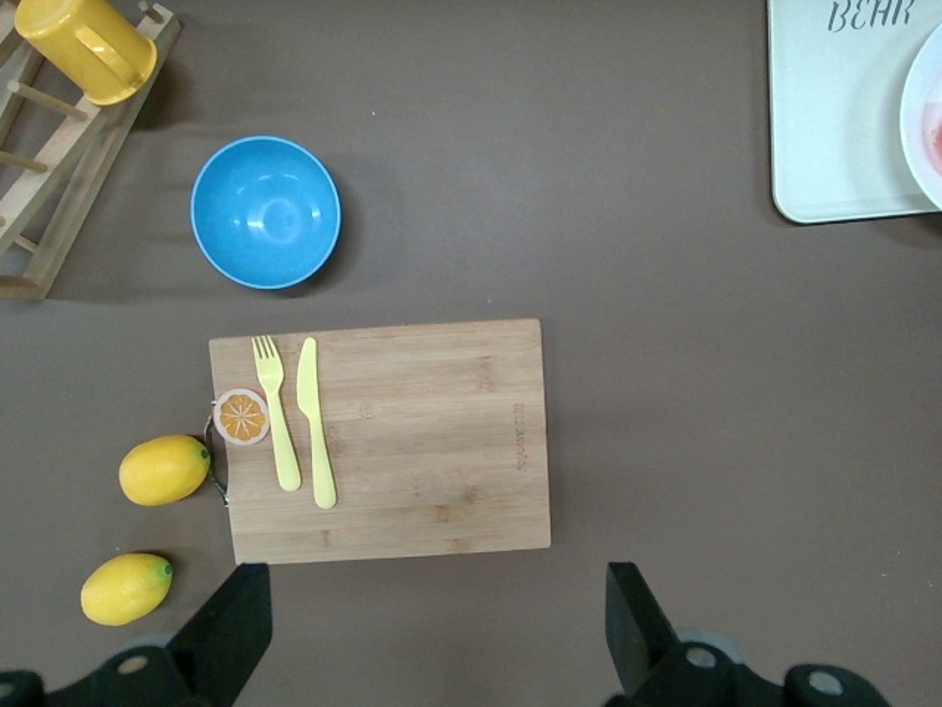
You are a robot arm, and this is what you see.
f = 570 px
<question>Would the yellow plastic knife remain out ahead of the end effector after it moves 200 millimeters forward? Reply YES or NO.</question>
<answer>YES</answer>
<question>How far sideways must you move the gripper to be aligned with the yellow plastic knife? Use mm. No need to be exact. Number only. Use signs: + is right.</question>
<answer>-155</answer>
